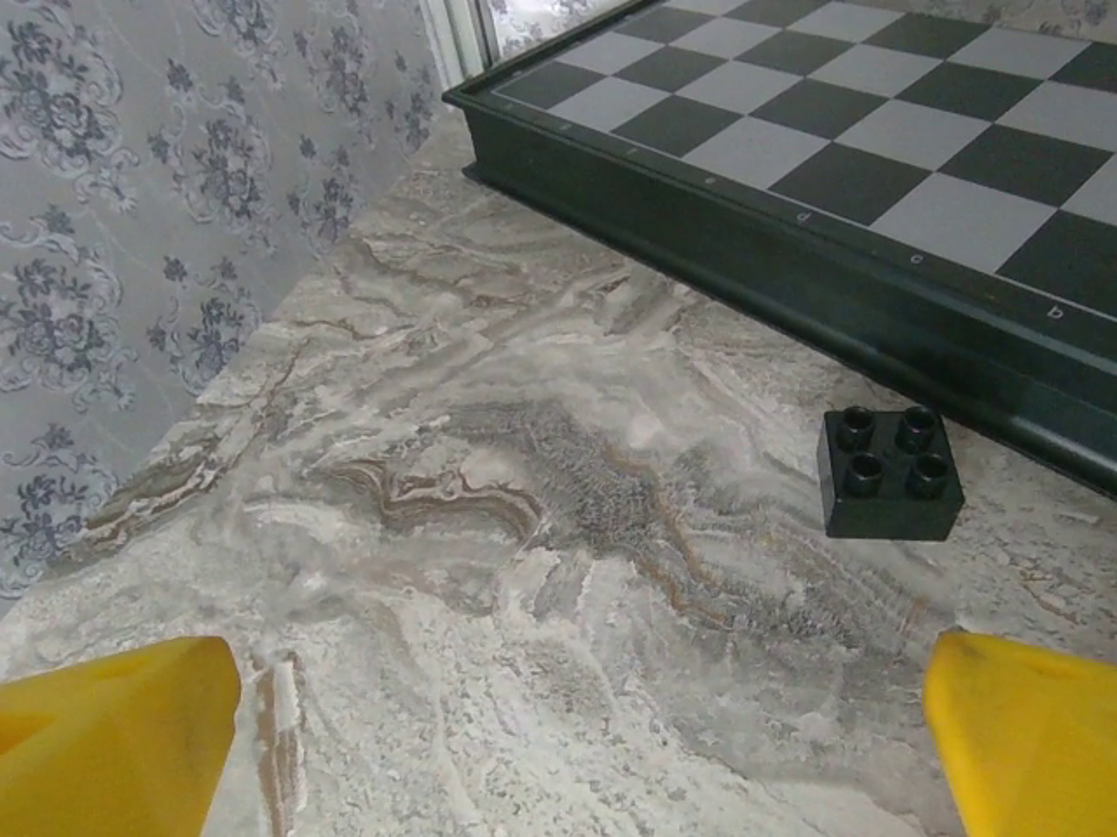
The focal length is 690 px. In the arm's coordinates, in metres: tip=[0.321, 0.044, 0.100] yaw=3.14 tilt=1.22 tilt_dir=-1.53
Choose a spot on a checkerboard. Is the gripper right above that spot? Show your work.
Checkerboard: at (838, 157)
Going straight down, the gripper lands at: (622, 832)
Error right in the picture: about 0.093 m
Error up in the picture: about 0.200 m
Picture right, in the arm's axes = (cos(yaw), sin(yaw)) = (cos(3.14), sin(3.14)) = (-1.000, 0.002)
Picture up, in the arm's axes = (-sin(yaw), cos(yaw)) = (-0.002, -1.000)
Move = error right * picture right + error up * picture up = 0.093 * (-1.000, 0.002) + 0.200 * (-0.002, -1.000) = (-0.093, -0.200) m
New position = tip + move = (0.321, 0.044) + (-0.093, -0.200) = (0.228, -0.156) m
Length of the move = sqrt((-0.093)^2 + (-0.200)^2) = 0.221 m
Lined up (within 0.02 m)? 0.221 >= 0.02, so no
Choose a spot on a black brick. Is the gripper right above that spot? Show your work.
Black brick: at (890, 473)
Going straight down, the gripper lands at: (622, 832)
Error right in the picture: about 0.078 m
Error up in the picture: about 0.078 m
Picture right, in the arm's axes = (cos(yaw), sin(yaw)) = (cos(3.14), sin(3.14)) = (-1.000, 0.002)
Picture up, in the arm's axes = (-sin(yaw), cos(yaw)) = (-0.002, -1.000)
Move = error right * picture right + error up * picture up = 0.078 * (-1.000, 0.002) + 0.078 * (-0.002, -1.000) = (-0.078, -0.078) m
New position = tip + move = (0.321, 0.044) + (-0.078, -0.078) = (0.243, -0.034) m
Length of the move = sqrt((-0.078)^2 + (-0.078)^2) = 0.110 m
Lined up (within 0.02 m)? 0.110 >= 0.02, so no
